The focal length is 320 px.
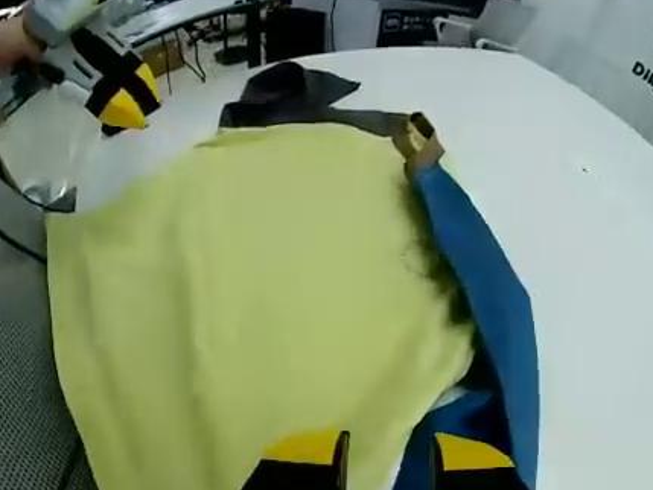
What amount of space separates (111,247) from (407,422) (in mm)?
272

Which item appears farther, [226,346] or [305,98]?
[305,98]

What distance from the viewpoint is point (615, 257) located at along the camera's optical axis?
0.784 feet

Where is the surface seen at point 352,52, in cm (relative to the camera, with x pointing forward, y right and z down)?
(55.9, 3.4, -38.6)

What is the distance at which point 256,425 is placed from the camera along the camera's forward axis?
0.510 ft

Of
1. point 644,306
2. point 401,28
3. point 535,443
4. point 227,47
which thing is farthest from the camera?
point 227,47

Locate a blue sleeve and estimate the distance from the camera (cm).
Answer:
(486, 318), 16.8 cm

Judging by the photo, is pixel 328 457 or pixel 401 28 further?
pixel 401 28

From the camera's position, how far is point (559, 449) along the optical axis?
133 millimetres

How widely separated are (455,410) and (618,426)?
0.489ft

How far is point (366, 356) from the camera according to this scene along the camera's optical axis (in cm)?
18.0

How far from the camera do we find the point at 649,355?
16.6cm

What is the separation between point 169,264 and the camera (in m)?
0.227

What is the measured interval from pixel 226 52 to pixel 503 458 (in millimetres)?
3706

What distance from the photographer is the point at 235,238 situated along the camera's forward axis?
0.240m

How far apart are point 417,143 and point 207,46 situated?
13.646 ft

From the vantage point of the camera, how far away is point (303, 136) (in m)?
0.328

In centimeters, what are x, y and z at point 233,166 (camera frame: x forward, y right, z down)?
(29.7, -9.1, -7.7)
